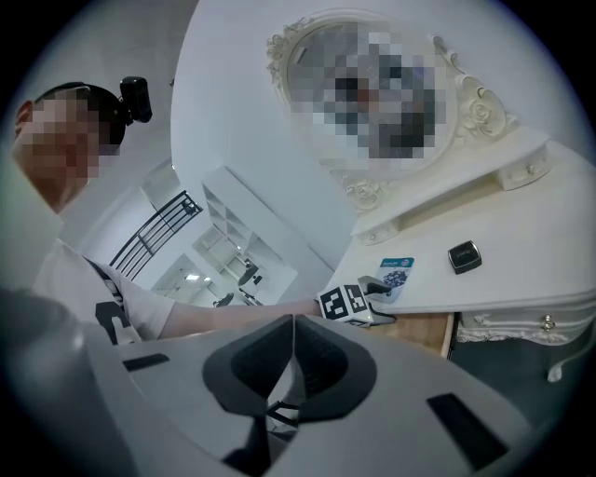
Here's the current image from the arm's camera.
Question: Next: point (x=167, y=229) or point (x=370, y=176), which is closer to the camera?
Answer: Point (x=370, y=176) is the nearer one.

Question: How far from point (x=167, y=229) is point (x=380, y=236)? Roughly is fine.
Answer: Roughly 398 cm in a straight line.

Question: Point (x=345, y=237) is how far from the camera? Roughly is fine.
Answer: 89 cm, roughly.

Question: Okay, point (x=375, y=265) versus point (x=290, y=231): which one's closer to the camera?
Answer: I'd say point (x=375, y=265).

Question: From where this photo was taken, how far away is point (x=191, y=211)? Roughly is fine.
Answer: Its depth is about 297 cm.

Question: Range to point (x=380, y=236)? Roughly is fine.
Answer: That's 51 cm.

Question: I'd like to know the distance between point (x=375, y=265) and point (x=290, y=231). Roughly is fine.
Answer: Close to 83 cm.

